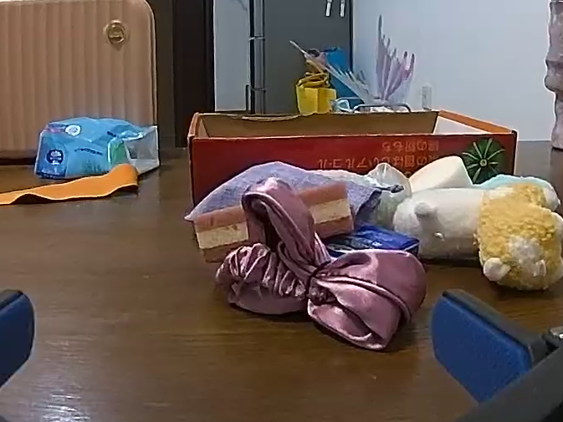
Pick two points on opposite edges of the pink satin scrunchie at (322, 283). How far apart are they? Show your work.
True size ≈ 10.1 cm
Opposite edges: (250, 241), (421, 302)
Apparent size = √((421 - 250)² + (302 - 241)²) = 182 px
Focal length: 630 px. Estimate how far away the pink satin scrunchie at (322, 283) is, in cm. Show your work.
Distance = focal length × true size / apparent size = 630 × 10.1 / 182 = 35.0 cm
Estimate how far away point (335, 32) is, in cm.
338.4
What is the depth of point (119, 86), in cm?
83.8
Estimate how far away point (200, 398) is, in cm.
26.4
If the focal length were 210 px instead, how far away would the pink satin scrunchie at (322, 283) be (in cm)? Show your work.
Distance = focal length × true size / apparent size = 210 × 10.1 / 182 = 11.7 cm
